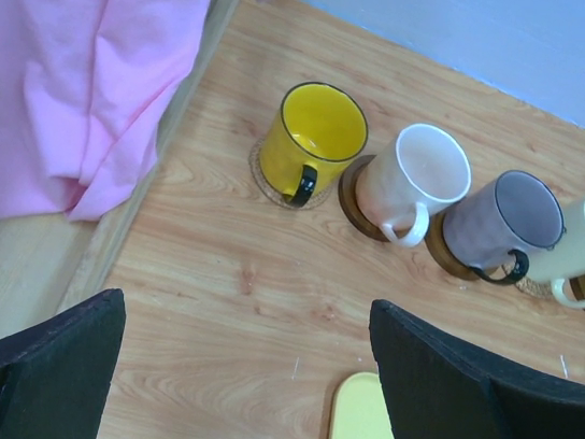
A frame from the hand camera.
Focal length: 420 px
- Which way across the photo must the yellow mug be dragged so that it reaches the dark brown coaster at <438, 249>? Answer right or left.
- right
- Does the yellow mug have a width larger than 2 inches? Write 1 for yes and 0 for no.
- 1
- To place the dark brown coaster at <438, 249> at the yellow mug, would a person move it down or up in the picture?
- up
